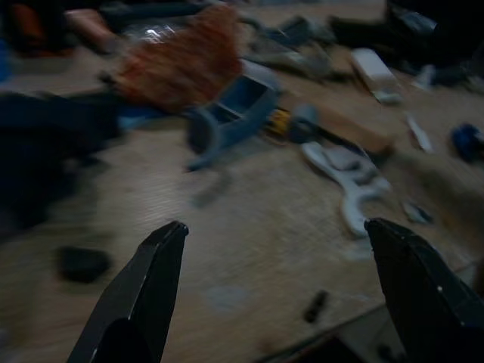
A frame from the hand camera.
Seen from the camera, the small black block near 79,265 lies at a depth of 18.2 cm.
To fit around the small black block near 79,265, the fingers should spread 1.9 cm.
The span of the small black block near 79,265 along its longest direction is 3.0 cm.
